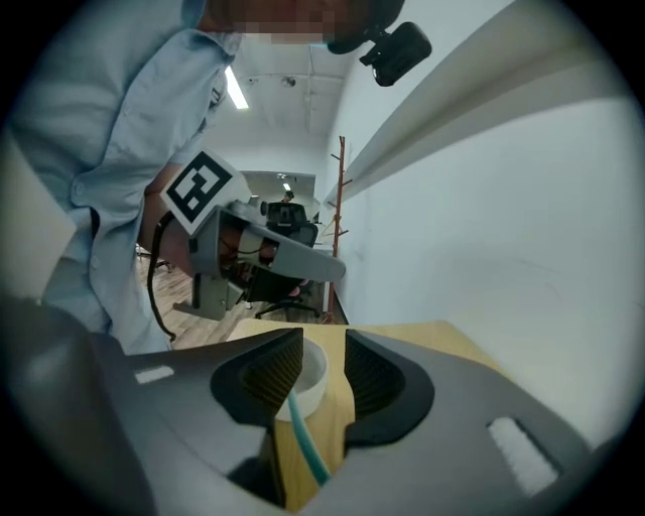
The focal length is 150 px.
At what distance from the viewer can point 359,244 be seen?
126.4 centimetres

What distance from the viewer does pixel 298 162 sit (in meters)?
3.392

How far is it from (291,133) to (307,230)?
11.848 feet

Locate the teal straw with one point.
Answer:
(302, 443)

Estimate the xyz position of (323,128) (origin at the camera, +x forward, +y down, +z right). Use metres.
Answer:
(2.953, -2.960, -0.026)

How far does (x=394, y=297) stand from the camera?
712 millimetres

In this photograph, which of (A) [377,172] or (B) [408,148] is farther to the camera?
(A) [377,172]

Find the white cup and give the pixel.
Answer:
(308, 378)

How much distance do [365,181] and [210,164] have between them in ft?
4.169

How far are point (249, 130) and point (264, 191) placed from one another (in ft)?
6.712

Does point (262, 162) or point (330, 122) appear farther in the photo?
point (262, 162)

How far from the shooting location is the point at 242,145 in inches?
127.15

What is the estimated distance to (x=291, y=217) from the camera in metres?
1.109

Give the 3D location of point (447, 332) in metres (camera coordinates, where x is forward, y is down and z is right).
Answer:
(0.338, 0.220, 0.354)

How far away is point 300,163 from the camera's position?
3397 millimetres

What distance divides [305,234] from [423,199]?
2.763 feet

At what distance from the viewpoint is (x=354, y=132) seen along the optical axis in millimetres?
950

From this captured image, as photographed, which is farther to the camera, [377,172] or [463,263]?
[377,172]

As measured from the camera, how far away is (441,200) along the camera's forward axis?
429 millimetres
